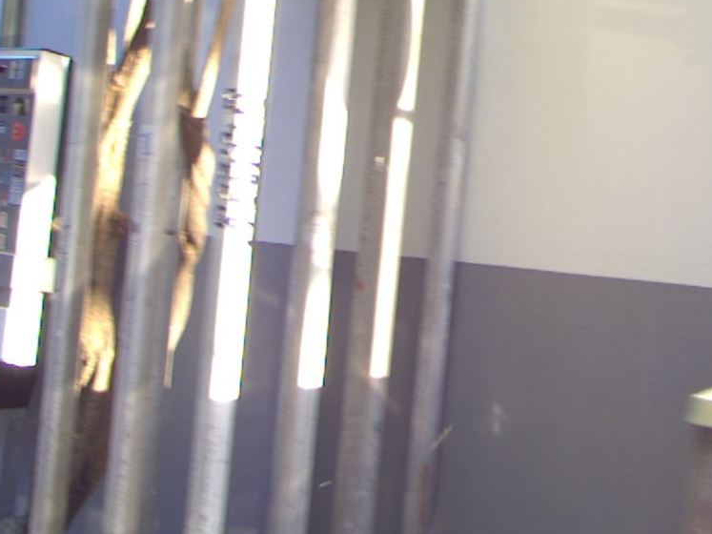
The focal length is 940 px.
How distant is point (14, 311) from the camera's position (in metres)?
3.39

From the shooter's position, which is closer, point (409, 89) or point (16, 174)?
point (409, 89)

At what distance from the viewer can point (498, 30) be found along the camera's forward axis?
2.85 metres

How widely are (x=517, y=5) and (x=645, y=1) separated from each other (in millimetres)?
424

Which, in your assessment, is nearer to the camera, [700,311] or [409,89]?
[700,311]

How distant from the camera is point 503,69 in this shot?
2.81 meters

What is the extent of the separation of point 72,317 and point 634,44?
85.4 inches

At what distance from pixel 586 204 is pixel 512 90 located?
424mm

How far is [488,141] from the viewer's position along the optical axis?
9.28 feet

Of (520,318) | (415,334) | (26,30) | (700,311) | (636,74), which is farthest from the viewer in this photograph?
(26,30)

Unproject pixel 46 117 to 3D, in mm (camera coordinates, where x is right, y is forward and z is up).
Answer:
(-1026, 3409, 488)

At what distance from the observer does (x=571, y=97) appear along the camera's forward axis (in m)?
2.65

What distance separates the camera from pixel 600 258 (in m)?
2.57

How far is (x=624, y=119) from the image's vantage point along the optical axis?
2555 mm

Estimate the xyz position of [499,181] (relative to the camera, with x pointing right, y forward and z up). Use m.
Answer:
(0.43, 2.80, 0.25)

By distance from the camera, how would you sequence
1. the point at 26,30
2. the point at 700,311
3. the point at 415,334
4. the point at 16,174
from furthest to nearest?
1. the point at 26,30
2. the point at 16,174
3. the point at 415,334
4. the point at 700,311

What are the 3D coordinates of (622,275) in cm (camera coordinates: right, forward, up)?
(74, 253, -2)

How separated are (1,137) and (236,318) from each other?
45.0 inches

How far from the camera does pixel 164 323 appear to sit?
143 inches

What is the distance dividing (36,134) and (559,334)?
190cm

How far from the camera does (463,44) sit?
278 cm

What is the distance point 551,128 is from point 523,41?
0.96ft

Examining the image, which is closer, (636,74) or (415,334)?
(636,74)
